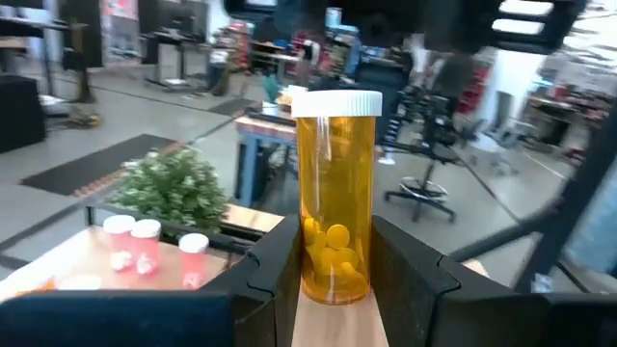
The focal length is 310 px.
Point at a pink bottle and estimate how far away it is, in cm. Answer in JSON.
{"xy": [147, 227], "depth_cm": 34.5}
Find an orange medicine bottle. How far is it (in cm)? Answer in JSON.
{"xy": [335, 114], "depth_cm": 8.5}
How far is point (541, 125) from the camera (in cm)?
489.5
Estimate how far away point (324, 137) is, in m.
0.09
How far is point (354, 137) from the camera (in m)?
0.09
